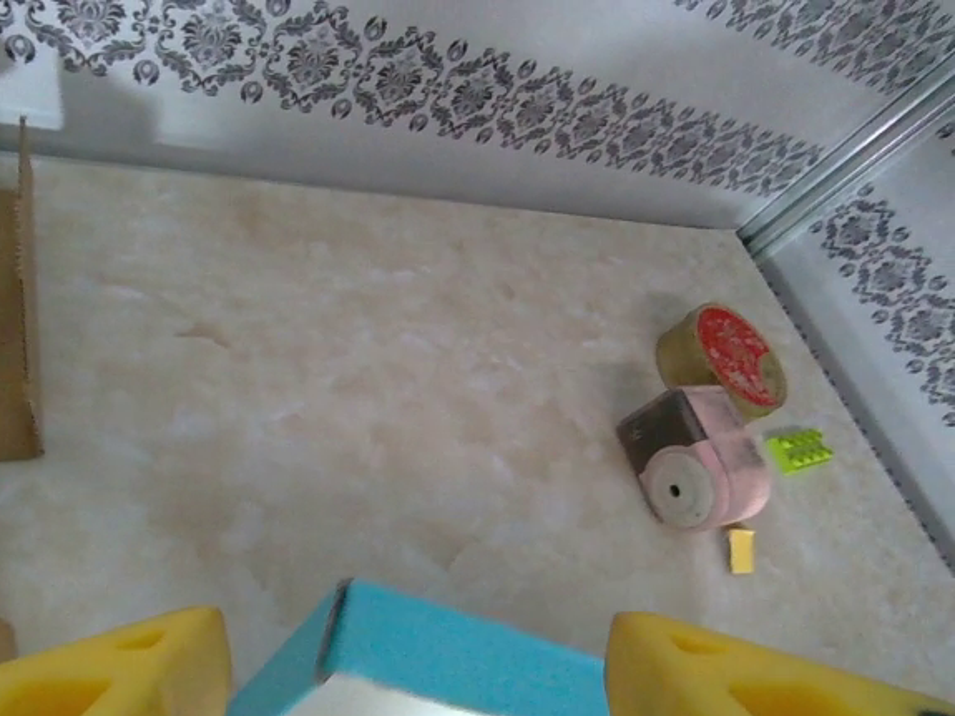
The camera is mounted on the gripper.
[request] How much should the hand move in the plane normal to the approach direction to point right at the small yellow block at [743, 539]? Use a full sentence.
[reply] To center the small yellow block at [743, 539] on the tool axis, the gripper moves 8.8 in right and 8.1 in down.
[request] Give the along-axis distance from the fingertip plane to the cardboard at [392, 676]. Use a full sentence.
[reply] To be level with the cardboard at [392, 676], the gripper must still advance 1.9 in.
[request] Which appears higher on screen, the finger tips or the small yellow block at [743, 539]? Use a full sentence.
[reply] The small yellow block at [743, 539] is higher in the picture.
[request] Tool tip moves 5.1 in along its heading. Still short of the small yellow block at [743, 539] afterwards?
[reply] yep
